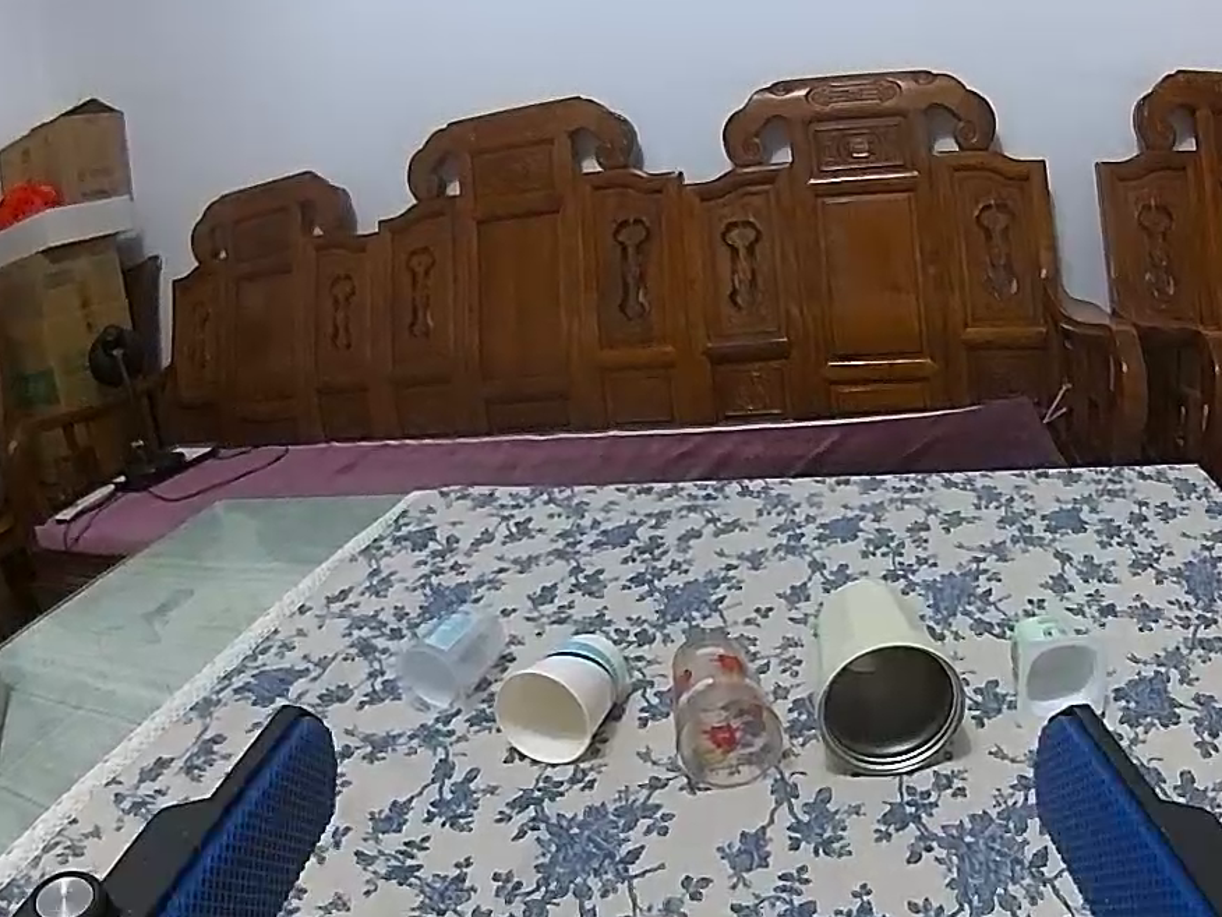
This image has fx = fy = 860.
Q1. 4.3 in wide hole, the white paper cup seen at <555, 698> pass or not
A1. yes

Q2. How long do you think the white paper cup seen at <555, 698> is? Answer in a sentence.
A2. It's 3.8 in long.

